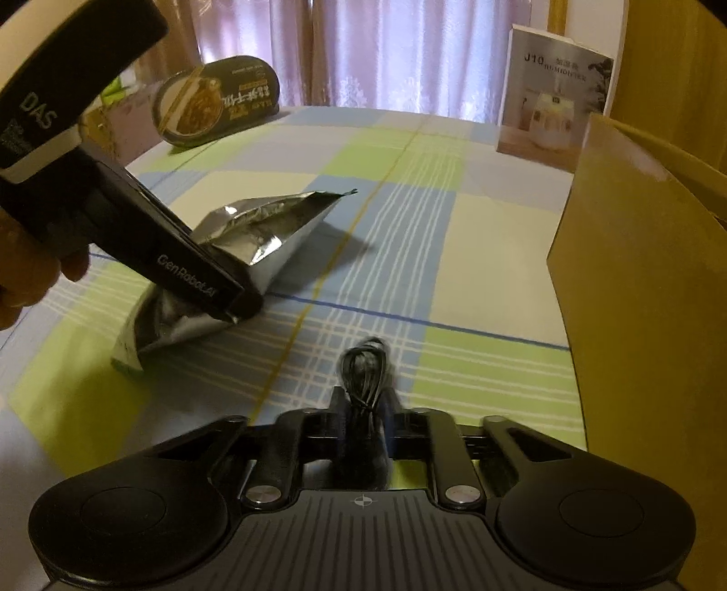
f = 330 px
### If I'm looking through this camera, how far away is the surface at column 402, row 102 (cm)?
Around 120.5 cm.

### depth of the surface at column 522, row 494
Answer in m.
Around 0.053 m.

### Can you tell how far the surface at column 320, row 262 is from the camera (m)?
Around 0.246 m.

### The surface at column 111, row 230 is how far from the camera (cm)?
Around 9.7 cm.

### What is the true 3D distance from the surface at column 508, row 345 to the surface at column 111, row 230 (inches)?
Around 8.3 in.

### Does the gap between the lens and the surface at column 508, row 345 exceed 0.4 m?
No.

